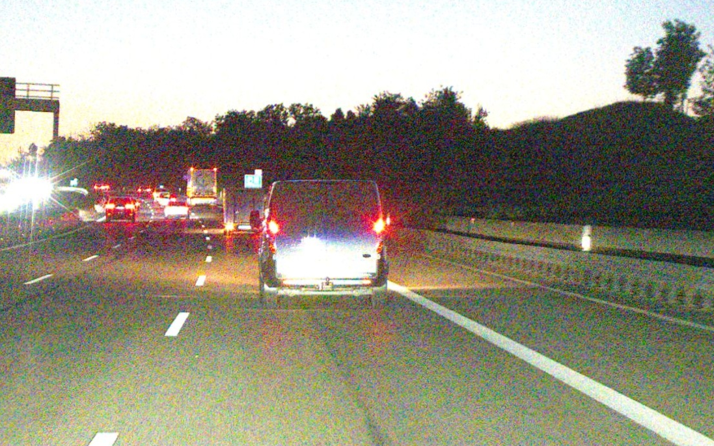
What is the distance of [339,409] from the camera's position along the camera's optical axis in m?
17.4

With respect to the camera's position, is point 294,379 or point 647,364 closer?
point 294,379

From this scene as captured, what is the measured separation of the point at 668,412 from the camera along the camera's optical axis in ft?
55.8

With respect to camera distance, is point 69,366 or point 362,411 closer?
point 362,411

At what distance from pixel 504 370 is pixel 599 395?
3.10 m

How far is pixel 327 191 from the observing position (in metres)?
32.7

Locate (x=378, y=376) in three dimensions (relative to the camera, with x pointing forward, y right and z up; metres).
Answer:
(20.53, 0.20, -1.40)

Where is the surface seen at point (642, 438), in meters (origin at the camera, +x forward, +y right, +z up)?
(15.27, 1.94, -1.46)

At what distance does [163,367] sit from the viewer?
21672 millimetres

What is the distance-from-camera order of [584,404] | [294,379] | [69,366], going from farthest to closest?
[69,366], [294,379], [584,404]

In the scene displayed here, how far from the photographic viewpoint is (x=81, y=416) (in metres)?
16.5

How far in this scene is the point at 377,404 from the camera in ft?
58.1

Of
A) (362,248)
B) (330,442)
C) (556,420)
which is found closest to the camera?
(330,442)

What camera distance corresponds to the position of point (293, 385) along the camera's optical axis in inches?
765

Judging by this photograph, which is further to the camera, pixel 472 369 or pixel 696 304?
pixel 696 304

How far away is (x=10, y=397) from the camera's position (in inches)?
708

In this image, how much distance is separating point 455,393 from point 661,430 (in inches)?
128

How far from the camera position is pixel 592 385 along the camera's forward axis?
767 inches

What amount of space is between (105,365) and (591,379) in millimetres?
4876

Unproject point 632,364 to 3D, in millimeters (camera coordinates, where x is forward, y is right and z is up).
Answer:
(22397, 2745, -1403)

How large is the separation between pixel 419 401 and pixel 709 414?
2386 mm

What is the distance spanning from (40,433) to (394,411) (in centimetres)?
299

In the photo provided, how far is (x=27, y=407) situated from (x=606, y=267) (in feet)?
88.6
